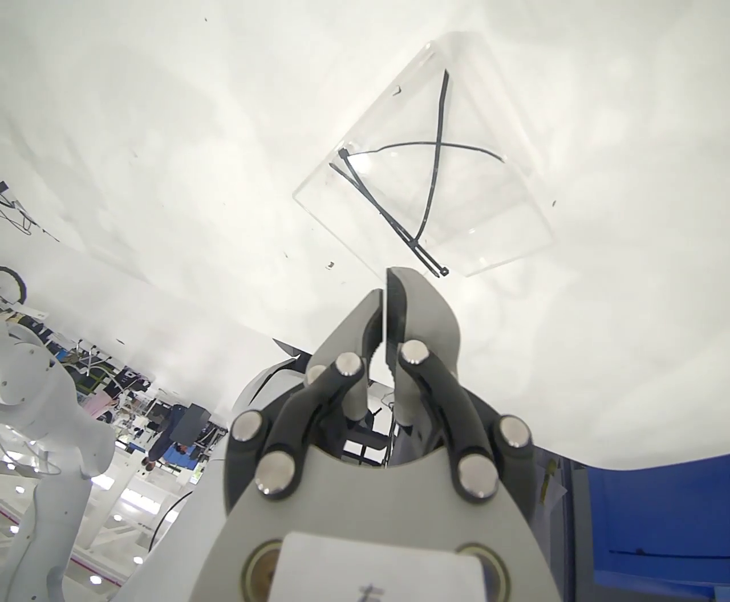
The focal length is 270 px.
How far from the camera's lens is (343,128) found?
5.85 inches

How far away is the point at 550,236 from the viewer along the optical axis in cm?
16.1

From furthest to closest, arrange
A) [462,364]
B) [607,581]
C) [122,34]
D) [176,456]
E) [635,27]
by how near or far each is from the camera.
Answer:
[176,456] → [607,581] → [462,364] → [122,34] → [635,27]

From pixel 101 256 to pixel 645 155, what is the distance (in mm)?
564

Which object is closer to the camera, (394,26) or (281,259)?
(394,26)

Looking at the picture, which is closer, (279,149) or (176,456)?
(279,149)

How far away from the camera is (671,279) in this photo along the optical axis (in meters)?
0.16

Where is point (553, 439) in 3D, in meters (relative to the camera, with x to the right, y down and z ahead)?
(0.238, 0.198, 0.365)

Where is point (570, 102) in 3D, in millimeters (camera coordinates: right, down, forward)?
(83, -82, 113)

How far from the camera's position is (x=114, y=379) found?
3.64m

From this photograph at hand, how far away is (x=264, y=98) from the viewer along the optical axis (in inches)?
5.81

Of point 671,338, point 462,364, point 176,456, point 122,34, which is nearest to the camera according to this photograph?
point 122,34

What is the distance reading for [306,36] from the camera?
0.397ft

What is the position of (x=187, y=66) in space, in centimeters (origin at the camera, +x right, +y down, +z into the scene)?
(-11.1, -13.2, 14.4)

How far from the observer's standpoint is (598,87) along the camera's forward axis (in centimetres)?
10.6

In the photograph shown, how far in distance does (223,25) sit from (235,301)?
0.899 feet

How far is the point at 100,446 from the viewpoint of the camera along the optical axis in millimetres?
458

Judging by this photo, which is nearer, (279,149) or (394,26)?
(394,26)

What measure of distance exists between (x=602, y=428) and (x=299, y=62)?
17.32 inches

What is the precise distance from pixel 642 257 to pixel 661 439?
0.929 ft

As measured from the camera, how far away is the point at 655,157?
0.383 feet

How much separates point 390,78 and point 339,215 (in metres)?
0.09

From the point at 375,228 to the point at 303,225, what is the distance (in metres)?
0.06
